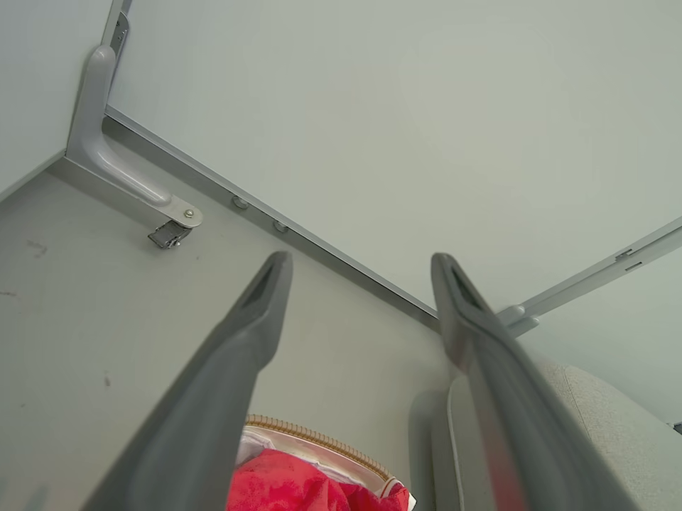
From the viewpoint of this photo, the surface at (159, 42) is 49 centimetres away.
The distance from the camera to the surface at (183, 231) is 56 centimetres.
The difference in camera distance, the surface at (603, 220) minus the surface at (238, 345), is 56 centimetres.
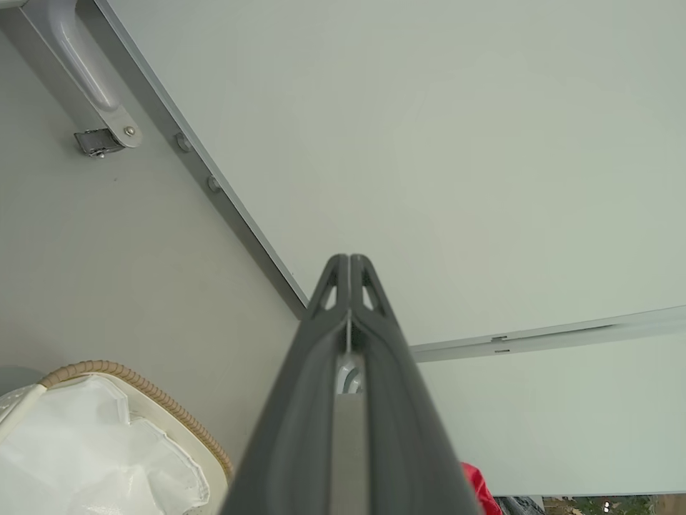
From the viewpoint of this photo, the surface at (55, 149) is 46 centimetres away.
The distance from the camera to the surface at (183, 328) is 60 centimetres.
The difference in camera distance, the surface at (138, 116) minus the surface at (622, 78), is 16 centimetres.
